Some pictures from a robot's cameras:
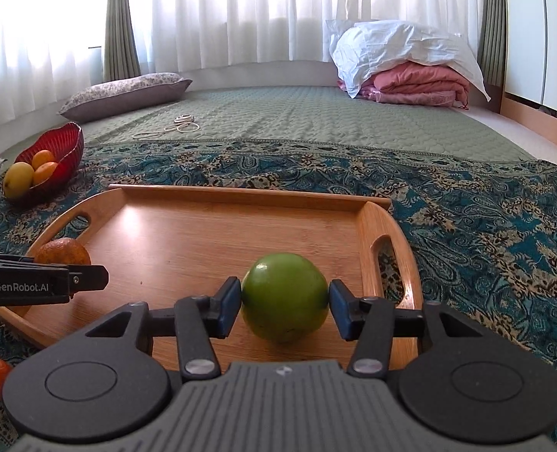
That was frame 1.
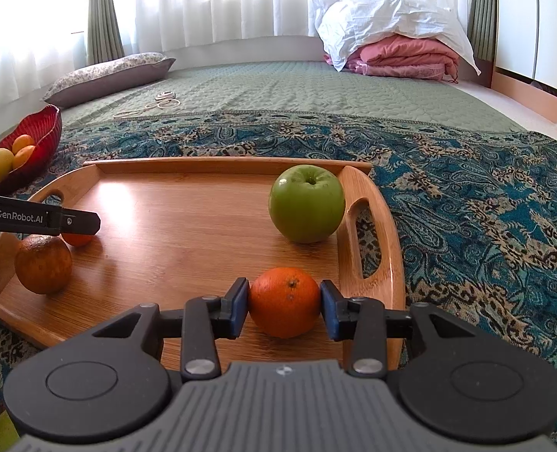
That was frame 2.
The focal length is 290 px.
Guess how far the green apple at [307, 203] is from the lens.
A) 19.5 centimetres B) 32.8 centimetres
A
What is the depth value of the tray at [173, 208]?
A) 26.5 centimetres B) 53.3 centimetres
A
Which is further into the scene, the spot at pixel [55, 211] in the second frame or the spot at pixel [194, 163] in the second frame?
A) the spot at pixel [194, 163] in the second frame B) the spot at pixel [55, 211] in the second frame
A
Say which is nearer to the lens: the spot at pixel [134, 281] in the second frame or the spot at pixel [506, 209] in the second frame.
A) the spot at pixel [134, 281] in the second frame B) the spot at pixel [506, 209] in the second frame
A
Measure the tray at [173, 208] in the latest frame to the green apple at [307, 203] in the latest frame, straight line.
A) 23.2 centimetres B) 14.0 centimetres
B
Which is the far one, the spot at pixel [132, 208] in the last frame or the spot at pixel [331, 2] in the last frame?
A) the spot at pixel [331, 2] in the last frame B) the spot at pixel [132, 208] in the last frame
A
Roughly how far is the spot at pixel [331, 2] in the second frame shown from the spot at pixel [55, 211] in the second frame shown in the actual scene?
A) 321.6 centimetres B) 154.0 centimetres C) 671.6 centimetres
B
